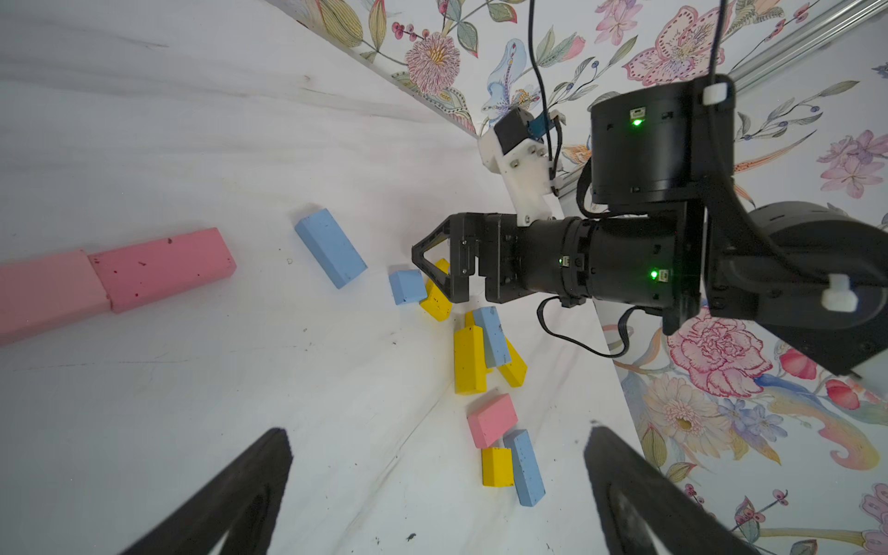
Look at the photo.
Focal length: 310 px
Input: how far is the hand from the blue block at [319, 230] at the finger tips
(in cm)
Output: 20.5
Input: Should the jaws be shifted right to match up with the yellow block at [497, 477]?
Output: yes
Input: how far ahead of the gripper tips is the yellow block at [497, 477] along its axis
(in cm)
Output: 11.5
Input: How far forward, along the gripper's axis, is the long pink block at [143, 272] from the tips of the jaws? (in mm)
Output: 89
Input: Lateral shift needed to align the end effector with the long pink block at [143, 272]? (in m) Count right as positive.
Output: -0.162
